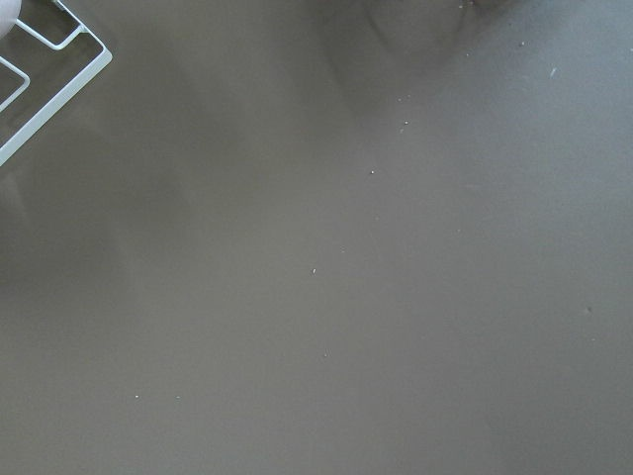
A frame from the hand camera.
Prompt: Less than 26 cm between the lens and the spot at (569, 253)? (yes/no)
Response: No.

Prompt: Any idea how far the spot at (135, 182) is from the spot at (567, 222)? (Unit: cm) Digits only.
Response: 34.1

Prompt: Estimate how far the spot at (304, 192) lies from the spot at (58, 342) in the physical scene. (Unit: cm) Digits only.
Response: 21.4

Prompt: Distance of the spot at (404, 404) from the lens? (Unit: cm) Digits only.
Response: 35.4

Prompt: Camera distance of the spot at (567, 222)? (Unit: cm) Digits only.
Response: 37.0

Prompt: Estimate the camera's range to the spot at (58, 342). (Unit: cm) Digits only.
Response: 33.9

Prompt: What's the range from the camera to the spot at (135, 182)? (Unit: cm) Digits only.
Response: 34.9

